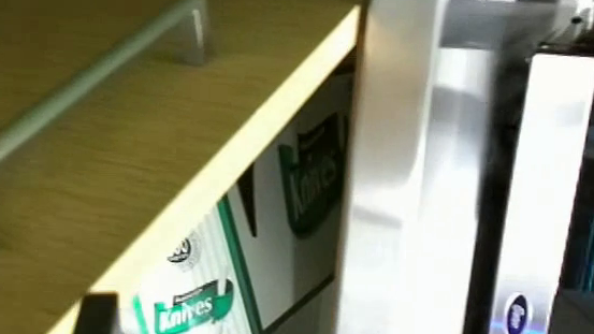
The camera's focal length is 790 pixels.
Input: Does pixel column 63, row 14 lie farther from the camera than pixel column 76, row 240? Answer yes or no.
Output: yes
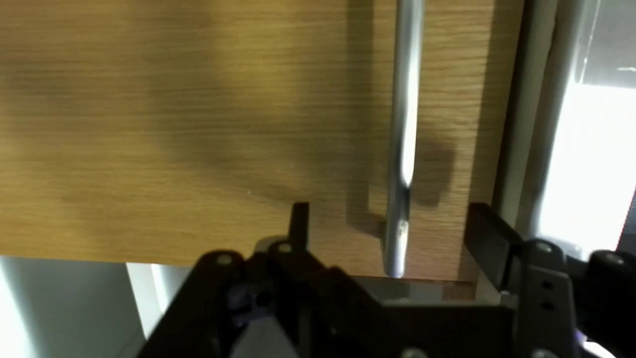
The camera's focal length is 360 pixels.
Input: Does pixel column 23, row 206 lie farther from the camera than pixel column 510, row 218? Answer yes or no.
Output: yes
